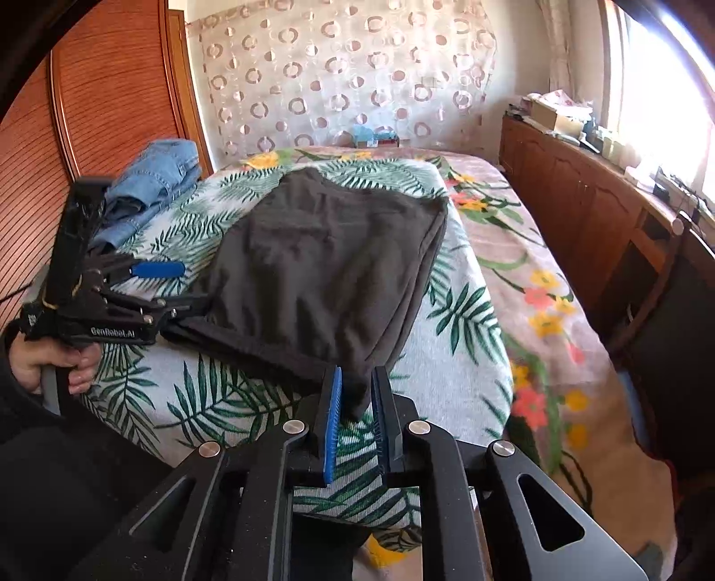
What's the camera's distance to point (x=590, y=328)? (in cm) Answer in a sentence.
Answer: The camera is separated from point (x=590, y=328) by 48.7 centimetres.
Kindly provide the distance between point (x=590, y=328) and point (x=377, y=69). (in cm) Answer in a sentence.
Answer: In the real scene, point (x=590, y=328) and point (x=377, y=69) are separated by 203.9 centimetres, point to point.
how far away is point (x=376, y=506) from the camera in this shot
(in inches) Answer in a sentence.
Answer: The distance between the lens and point (x=376, y=506) is 4.8 inches.
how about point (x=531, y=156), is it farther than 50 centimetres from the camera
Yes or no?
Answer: Yes.
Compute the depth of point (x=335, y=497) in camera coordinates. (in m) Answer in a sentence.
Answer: The range from the camera to point (x=335, y=497) is 0.125 metres.
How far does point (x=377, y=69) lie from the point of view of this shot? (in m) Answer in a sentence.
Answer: Point (x=377, y=69) sits 1.443 metres from the camera.
